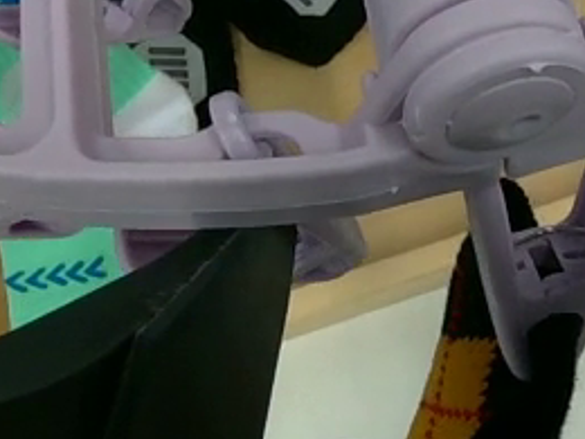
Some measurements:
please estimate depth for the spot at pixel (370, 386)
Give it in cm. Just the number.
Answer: 53.0
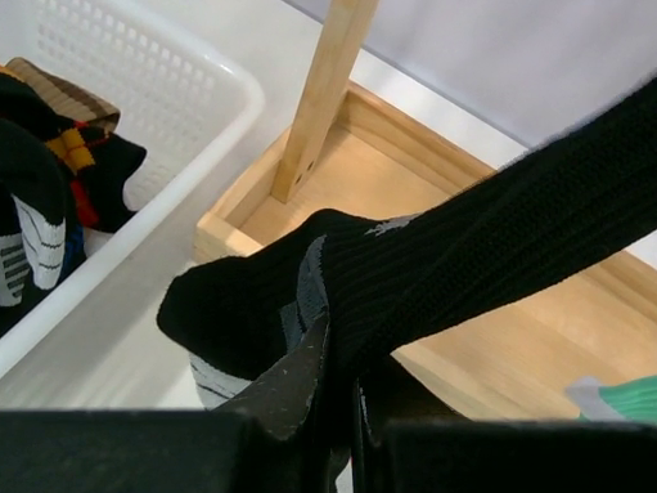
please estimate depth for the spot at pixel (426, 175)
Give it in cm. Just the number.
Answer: 51.8
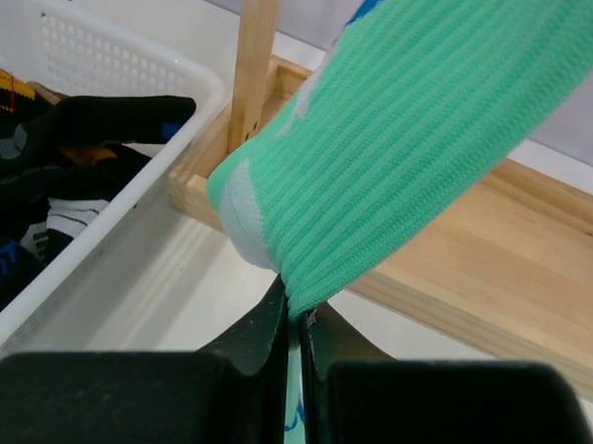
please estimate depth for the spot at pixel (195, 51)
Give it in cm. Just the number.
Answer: 55.5
